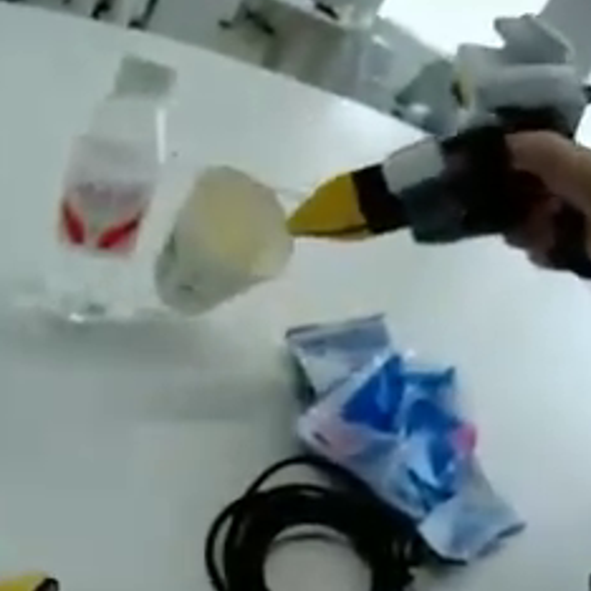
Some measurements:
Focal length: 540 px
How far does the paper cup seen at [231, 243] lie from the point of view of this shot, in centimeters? 29.5
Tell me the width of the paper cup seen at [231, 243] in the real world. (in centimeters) 6.3
